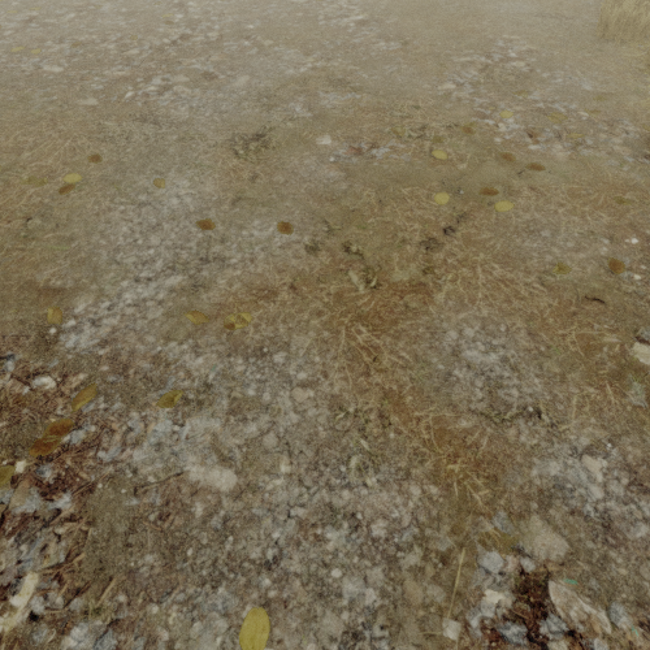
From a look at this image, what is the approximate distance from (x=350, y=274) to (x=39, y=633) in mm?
2195

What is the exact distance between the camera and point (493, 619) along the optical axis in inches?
59.6

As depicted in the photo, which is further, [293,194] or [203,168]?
[203,168]

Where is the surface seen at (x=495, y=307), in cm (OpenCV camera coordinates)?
(102, -10, 243)

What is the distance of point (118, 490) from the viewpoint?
1.89 m

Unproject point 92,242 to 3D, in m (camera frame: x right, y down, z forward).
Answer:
(-1.57, -0.56, 2.93)

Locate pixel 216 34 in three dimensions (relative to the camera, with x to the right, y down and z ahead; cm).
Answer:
(-128, -347, 514)

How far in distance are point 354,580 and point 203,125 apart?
3.77 m

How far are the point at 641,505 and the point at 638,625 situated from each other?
47 centimetres

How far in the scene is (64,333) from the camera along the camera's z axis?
245 centimetres

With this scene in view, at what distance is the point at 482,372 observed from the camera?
216 centimetres

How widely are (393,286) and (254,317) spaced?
865 millimetres

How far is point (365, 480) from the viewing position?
1856mm

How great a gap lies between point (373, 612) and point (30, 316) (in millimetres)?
2449

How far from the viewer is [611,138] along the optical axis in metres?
3.48

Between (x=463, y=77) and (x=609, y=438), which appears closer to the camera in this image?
(x=609, y=438)

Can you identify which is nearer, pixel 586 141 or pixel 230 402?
pixel 230 402

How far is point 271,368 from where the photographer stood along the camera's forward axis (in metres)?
2.24

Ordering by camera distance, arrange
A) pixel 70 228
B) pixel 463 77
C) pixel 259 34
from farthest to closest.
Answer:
1. pixel 259 34
2. pixel 463 77
3. pixel 70 228

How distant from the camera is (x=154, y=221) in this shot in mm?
3038

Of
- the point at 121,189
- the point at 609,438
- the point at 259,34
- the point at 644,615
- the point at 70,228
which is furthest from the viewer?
the point at 259,34

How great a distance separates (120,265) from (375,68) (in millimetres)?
3416

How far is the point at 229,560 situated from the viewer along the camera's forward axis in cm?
169
